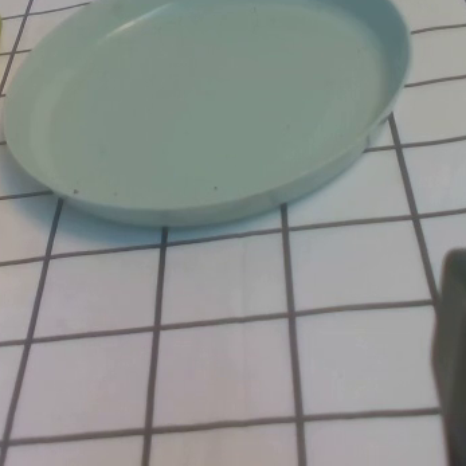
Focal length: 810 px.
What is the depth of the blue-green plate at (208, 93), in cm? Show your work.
Real span ≈ 19.4 cm
Edge pixels: (9, 143), (409, 43)
Span in the image = √((409 - 9)² + (143 - 43)²) = 412 px
Distance from the camera = focal length · real span / span in the image = 810 · 19.4 / 412 = 38.1 cm
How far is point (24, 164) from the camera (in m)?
0.372
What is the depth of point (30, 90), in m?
0.422
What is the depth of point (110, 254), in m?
0.341
